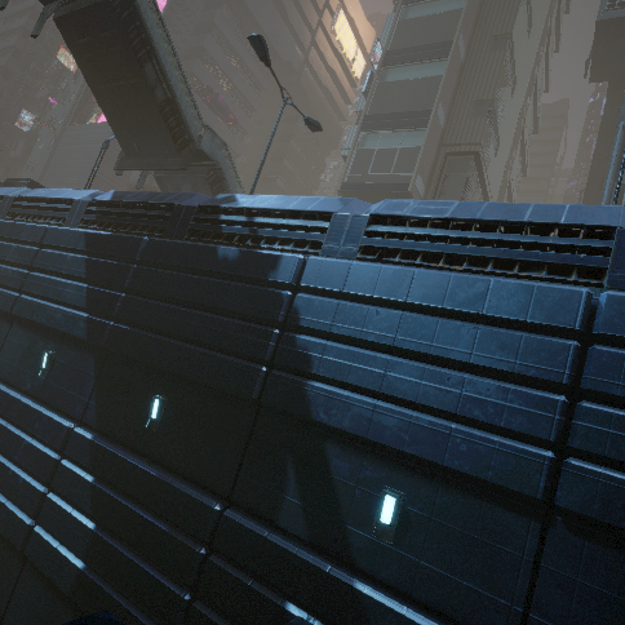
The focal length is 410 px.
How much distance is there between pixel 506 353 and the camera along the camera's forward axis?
23.1 feet

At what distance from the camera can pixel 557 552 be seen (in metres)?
5.93

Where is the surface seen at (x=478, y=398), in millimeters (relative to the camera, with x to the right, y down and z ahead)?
(2919, 1518, 7020)

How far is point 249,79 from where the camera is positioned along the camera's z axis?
49.4 meters

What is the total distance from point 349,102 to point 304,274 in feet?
213

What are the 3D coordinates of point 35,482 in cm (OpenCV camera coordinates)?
(-805, 499, 1222)

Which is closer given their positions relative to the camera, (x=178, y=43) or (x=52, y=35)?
(x=178, y=43)

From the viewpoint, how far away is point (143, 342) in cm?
1176

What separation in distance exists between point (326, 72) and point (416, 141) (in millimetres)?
35921

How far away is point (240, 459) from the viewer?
926 centimetres

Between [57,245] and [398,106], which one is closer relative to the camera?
[57,245]

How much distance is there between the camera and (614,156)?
20.3m

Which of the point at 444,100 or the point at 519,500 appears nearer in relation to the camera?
the point at 519,500

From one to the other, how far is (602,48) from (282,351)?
40659 mm

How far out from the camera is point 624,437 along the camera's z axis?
584cm

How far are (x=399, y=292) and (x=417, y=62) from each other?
1239 inches

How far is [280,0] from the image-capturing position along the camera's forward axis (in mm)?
49837

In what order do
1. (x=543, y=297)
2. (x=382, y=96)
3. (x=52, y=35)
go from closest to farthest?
(x=543, y=297) → (x=382, y=96) → (x=52, y=35)

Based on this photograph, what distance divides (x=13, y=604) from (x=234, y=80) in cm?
4878

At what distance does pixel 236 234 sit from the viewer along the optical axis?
1211cm

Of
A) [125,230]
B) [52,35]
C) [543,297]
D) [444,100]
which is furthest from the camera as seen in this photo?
[52,35]

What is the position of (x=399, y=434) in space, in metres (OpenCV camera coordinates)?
(1.63, 2.28, 7.48)

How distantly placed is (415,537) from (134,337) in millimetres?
9086
